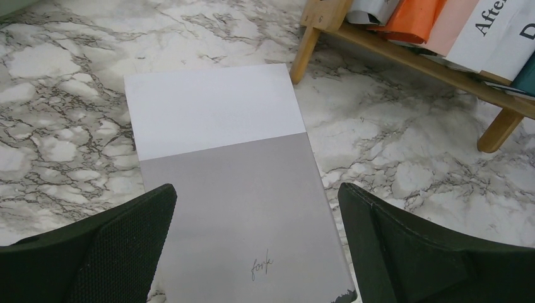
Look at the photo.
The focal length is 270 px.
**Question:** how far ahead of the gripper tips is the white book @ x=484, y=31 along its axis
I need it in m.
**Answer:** 0.175

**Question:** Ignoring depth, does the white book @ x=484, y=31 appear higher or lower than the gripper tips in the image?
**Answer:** higher

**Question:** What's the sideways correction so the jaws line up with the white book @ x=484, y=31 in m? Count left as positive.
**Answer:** -0.215

